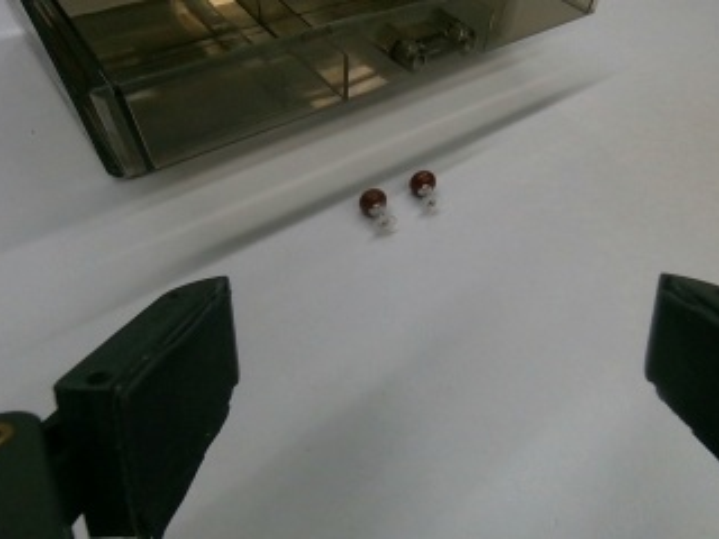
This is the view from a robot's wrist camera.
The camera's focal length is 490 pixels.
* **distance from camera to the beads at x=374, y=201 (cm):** 19.5
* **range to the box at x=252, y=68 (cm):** 14.9
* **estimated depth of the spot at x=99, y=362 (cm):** 6.7
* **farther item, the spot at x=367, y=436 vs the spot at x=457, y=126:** spot at x=457, y=126
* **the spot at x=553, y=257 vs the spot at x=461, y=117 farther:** spot at x=461, y=117
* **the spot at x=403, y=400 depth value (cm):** 15.4
